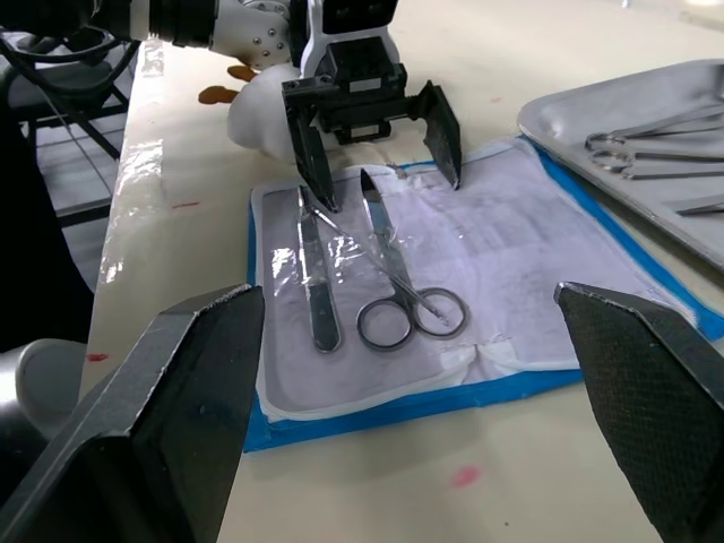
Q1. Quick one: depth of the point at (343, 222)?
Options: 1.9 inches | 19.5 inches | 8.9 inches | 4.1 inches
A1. 8.9 inches

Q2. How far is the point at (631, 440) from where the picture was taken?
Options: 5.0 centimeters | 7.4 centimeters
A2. 7.4 centimeters

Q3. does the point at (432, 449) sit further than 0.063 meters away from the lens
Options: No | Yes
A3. Yes

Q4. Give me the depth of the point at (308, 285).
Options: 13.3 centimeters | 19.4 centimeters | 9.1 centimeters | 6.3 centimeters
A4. 19.4 centimeters

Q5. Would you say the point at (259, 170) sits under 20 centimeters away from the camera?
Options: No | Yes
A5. No

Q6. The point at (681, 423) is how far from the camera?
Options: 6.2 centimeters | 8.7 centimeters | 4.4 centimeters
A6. 6.2 centimeters

